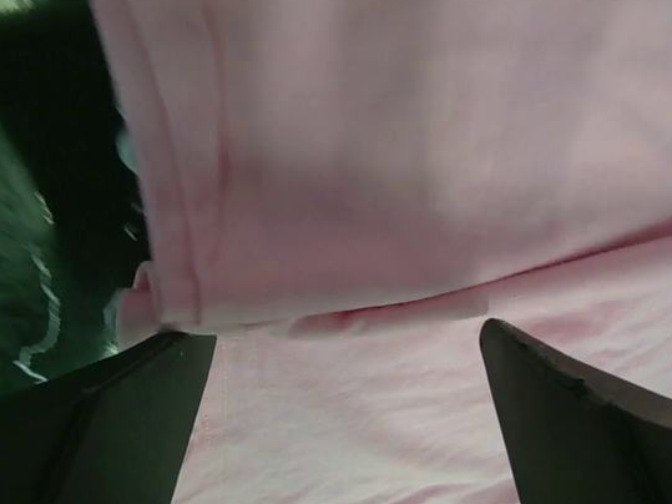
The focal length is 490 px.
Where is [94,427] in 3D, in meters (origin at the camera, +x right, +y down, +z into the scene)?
(-0.041, 0.030, 0.082)

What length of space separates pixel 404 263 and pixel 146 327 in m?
0.081

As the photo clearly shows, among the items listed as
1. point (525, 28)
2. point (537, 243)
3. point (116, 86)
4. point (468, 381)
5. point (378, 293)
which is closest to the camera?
point (116, 86)

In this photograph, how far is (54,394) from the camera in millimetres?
82

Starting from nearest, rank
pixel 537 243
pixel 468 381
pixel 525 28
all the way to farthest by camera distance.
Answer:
pixel 525 28
pixel 537 243
pixel 468 381

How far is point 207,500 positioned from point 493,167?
0.573 feet

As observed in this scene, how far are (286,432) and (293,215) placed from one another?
0.317 feet

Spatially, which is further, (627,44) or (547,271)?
(547,271)

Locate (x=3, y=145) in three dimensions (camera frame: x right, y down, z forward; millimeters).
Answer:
(-73, -23, 108)

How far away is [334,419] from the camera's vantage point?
195 mm

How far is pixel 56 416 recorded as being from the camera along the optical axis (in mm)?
72

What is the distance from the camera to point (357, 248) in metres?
0.152

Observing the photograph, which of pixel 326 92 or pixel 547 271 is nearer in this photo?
pixel 326 92

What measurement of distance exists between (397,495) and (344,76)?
0.693 ft

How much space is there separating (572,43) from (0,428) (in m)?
0.155

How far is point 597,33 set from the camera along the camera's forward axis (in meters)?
0.136

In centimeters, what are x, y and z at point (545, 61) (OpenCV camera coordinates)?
(6.0, -5.4, 13.7)

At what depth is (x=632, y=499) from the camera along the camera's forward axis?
0.066 metres

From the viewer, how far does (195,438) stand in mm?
180

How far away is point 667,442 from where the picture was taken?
59 millimetres

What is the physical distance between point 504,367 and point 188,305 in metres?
0.086

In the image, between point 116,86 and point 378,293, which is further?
point 378,293

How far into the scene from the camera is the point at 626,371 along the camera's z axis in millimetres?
249
